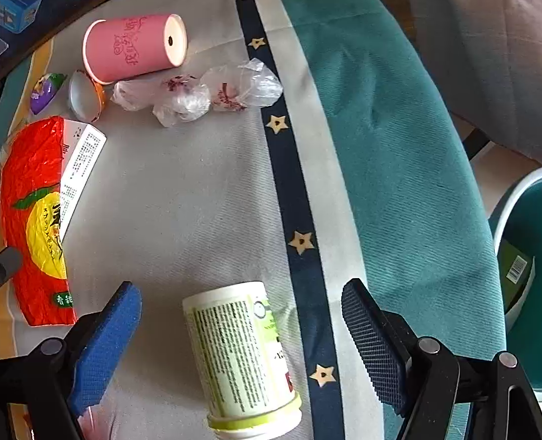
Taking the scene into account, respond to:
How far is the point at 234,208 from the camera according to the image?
21.2 centimetres

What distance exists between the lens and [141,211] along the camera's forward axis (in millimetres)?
229

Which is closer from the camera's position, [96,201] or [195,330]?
[195,330]

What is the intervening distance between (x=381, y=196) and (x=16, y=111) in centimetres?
49.5

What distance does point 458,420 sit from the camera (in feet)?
0.481

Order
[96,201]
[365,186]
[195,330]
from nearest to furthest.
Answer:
[195,330], [365,186], [96,201]

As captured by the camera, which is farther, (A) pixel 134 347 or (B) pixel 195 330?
(A) pixel 134 347

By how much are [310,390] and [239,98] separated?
0.203m

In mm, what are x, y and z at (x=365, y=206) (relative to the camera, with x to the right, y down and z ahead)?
(62, -8, 194)

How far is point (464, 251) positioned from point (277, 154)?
148 millimetres

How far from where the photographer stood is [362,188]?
0.197 m

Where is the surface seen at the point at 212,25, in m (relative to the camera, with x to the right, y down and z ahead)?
(-0.055, -0.199, 0.262)

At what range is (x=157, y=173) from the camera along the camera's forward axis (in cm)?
23.4

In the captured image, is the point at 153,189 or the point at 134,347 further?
the point at 153,189

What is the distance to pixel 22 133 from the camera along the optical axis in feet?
0.711

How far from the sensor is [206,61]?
251 mm

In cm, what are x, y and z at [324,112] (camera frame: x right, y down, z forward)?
(4.1, -7.9, 21.5)

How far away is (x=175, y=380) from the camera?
19.2 centimetres

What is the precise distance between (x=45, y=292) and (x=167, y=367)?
0.407 ft

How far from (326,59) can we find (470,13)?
0.243m

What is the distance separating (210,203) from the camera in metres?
0.218

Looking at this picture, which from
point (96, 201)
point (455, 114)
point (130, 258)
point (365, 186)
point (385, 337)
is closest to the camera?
point (385, 337)

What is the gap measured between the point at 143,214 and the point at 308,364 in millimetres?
166
